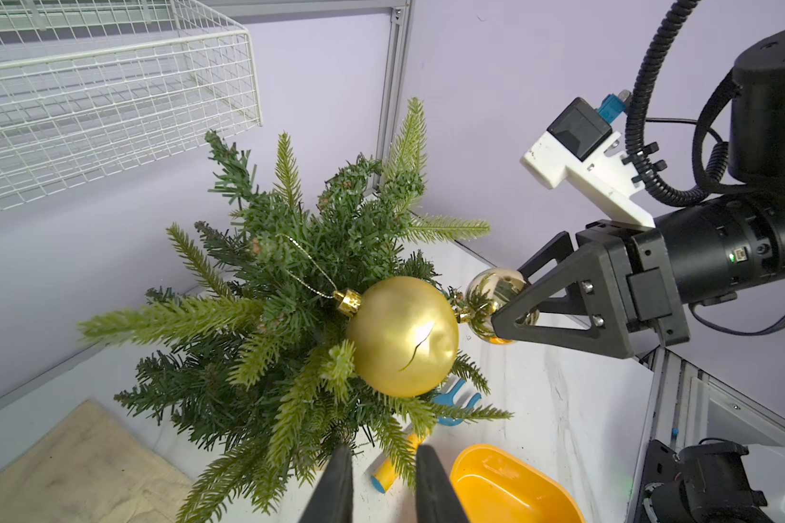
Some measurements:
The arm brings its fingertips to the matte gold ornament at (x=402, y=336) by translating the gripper 6 mm to the right, 1 mm up and 57 mm forward.
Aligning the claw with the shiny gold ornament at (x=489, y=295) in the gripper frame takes 79 mm to the right and 37 mm down.
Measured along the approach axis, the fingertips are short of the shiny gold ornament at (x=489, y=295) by 160 mm.
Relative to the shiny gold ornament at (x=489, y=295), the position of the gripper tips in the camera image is lower.
